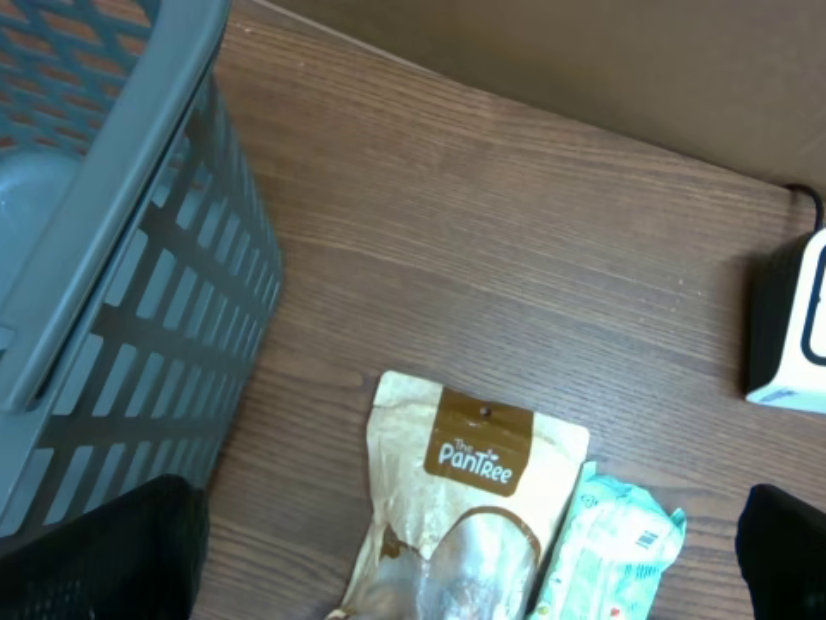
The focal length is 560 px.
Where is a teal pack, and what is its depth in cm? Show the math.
Position in the image: (622, 539)
Opposite edges: (559, 539), (661, 576)
Span in the image = sqrt((661 - 559)**2 + (576 - 539)**2) = 109 px
Real span ~ 7.5 cm
Depth = focal length * real span / span in the image = 560 * 7.5 / 109 = 38.5 cm
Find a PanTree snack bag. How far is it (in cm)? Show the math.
Position in the image: (475, 458)
Opposite edges: (373, 497), (549, 542)
Span in the image = sqrt((549 - 373)**2 + (542 - 497)**2) = 182 px
Real span ~ 12.2 cm
Depth = focal length * real span / span in the image = 560 * 12.2 / 182 = 37.5 cm
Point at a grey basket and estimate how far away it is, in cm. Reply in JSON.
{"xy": [100, 267], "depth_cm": 15.0}
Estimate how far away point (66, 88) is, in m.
0.331
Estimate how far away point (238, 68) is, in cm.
45.5
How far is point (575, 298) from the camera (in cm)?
43.0
